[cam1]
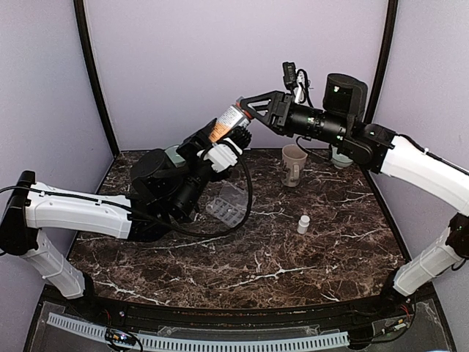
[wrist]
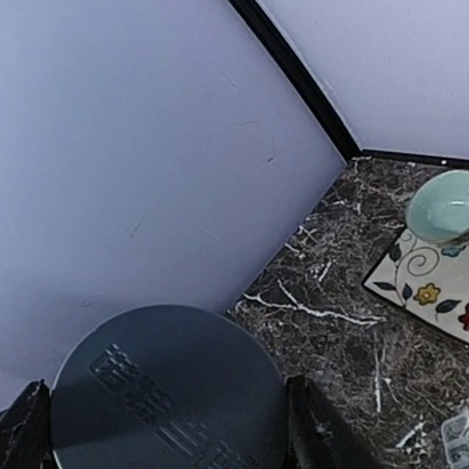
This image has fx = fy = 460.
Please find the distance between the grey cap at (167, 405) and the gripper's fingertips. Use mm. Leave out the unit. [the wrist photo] 11
